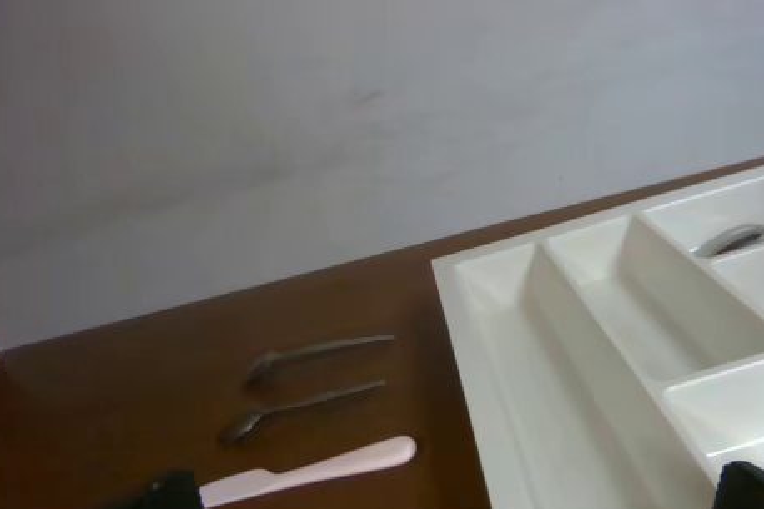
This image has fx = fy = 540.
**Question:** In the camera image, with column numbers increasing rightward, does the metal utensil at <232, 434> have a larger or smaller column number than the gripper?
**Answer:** smaller

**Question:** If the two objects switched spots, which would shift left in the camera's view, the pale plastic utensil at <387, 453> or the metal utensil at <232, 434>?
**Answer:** the pale plastic utensil

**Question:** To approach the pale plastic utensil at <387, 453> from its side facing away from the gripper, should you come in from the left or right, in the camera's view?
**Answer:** left

